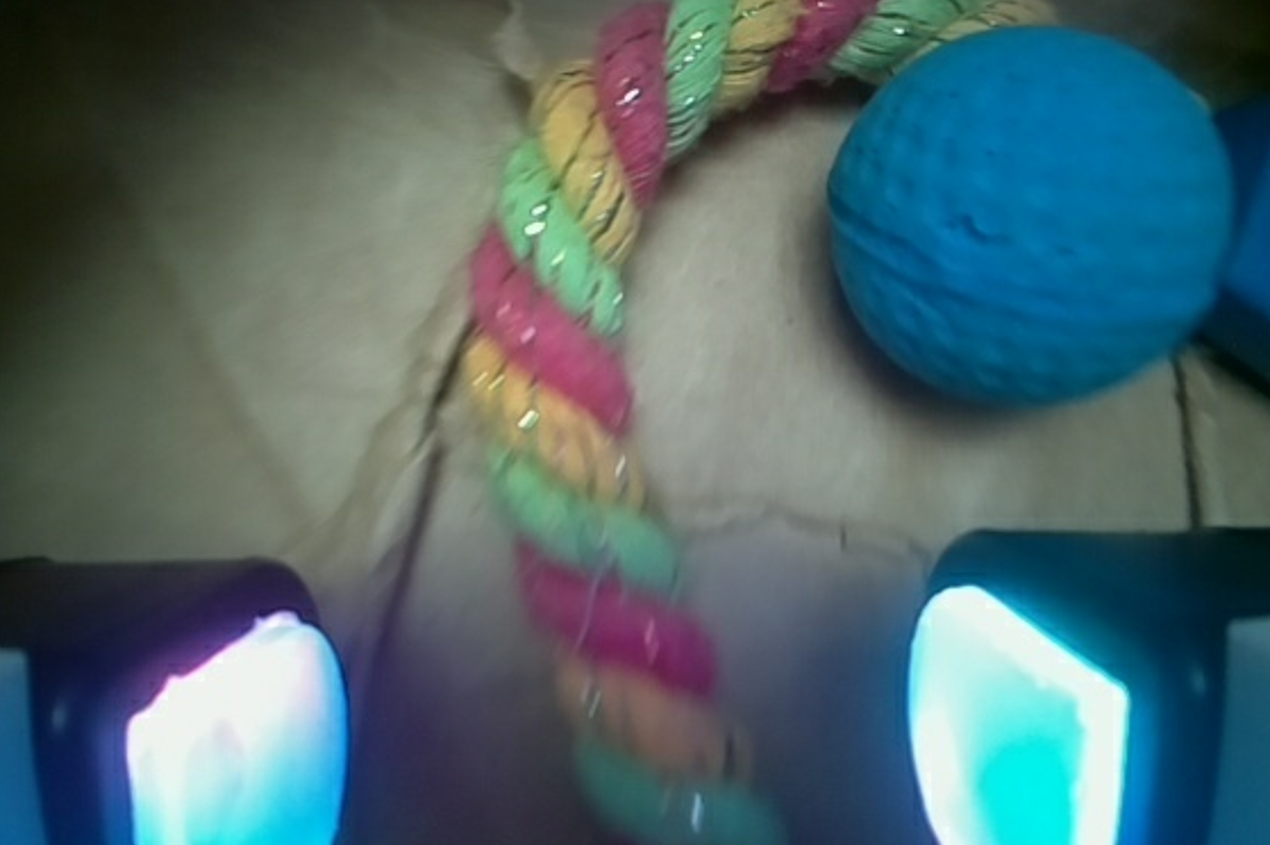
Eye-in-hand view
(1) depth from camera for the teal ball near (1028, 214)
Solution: 66 millimetres
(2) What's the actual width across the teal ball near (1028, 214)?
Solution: 39 millimetres
